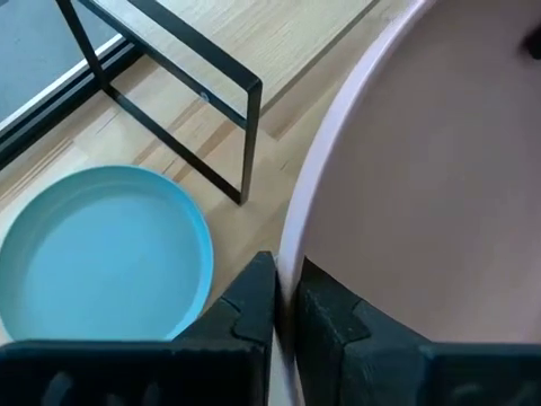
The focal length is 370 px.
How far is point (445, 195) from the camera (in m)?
0.146
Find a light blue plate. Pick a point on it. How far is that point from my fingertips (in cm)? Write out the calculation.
Where the fingertips would meet: at (284, 270), depth ~ 11.0 cm
Light blue plate: at (104, 274), depth ~ 33.0 cm
Ahead = object depth - fingertip depth = 33.0 - 11.0 = 22.0 cm
Right of the fingertips ~ -14.3 cm
Down from the fingertips ~ 4.3 cm
Total distance = sqrt(ahead**2 + right**2 + down**2) = sqrt(22.0**2 + (-14.3)**2 + 4.3**2) = 26.6 cm
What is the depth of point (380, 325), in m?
0.064
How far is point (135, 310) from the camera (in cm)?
32.0
